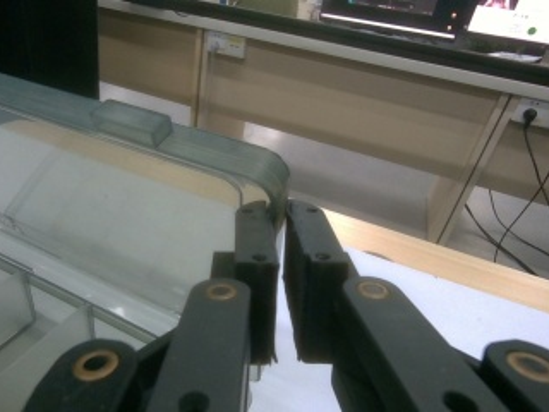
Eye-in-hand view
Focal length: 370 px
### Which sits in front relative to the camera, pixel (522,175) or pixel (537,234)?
Pixel (522,175)

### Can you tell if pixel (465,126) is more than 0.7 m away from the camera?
Yes

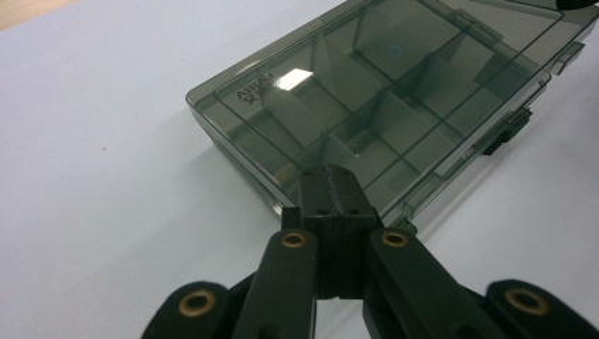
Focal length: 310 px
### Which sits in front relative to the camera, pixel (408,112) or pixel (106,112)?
Pixel (408,112)

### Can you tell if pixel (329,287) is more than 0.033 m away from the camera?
Yes

